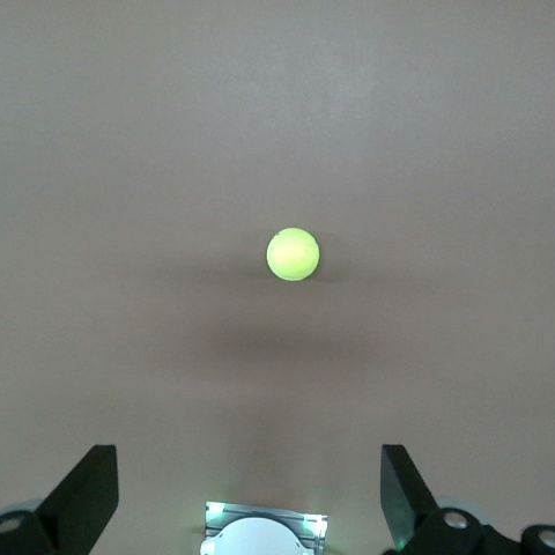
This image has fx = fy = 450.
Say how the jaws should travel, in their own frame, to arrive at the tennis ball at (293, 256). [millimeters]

27mm right, 61mm up and 386mm forward, gripper frame.

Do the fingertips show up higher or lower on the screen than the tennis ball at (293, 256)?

The fingertips are lower in the photo.

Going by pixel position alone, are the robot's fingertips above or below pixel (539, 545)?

In the photo, the robot's fingertips are above pixel (539, 545).

